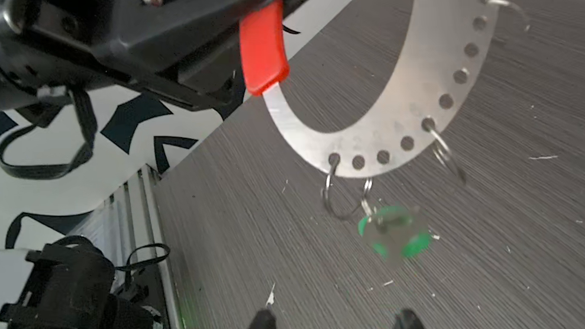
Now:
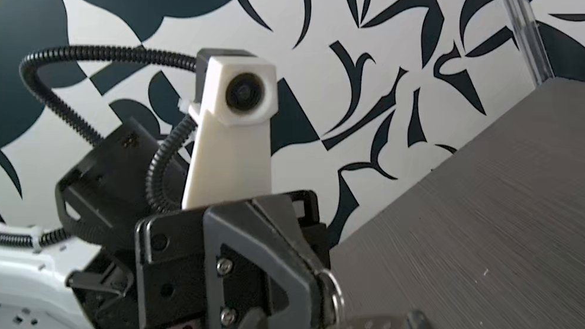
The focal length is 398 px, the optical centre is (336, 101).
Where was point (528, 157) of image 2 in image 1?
out of view
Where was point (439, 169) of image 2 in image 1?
[341, 15]
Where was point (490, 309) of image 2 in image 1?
hidden
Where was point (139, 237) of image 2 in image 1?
moved
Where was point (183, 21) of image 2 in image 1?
out of view
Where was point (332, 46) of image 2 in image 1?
out of view
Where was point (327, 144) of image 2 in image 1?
out of view
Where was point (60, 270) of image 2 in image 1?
out of view
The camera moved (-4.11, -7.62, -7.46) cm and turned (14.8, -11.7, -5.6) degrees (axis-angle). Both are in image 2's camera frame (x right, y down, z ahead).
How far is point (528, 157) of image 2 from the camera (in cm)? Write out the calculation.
In image 1: out of view, so can't triangulate
Estimated depth ≈ 65.8 cm
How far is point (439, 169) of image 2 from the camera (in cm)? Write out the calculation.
In image 1: (341, 15)
Lens distortion: small, but non-square pixels can throw off triangulation
Estimated depth ≈ 75.9 cm
